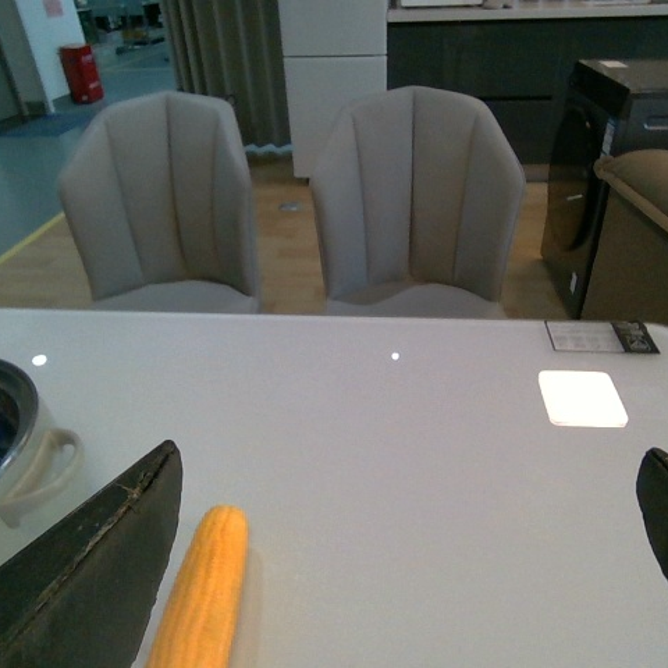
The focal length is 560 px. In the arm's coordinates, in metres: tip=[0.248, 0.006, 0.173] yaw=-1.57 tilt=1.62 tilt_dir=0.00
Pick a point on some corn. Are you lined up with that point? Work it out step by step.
Corn: pixel (203, 593)
Going straight down, the gripper lands: below the image
Offset right in the image ≈ -0.128 m
Offset up in the image ≈ 0.182 m
Image right, in the arm's axes = (cos(yaw), sin(yaw)) = (cos(-1.57), sin(-1.57)) = (0.001, -1.000)
Image up, in the arm's axes = (-sin(yaw), cos(yaw)) = (1.000, 0.001)
Move = offset right × image right + offset up × image up = -0.128 × (0.001, -1.000) + 0.182 × (1.000, 0.001) = (0.182, 0.128) m
Goal = tip + move = (0.248, 0.006) + (0.182, 0.128) = (0.430, 0.134) m
Distance to move = √(0.182² + 0.128²) = 0.223 m
Lined up (within 0.02 m)? 0.223 ≥ 0.02, so no
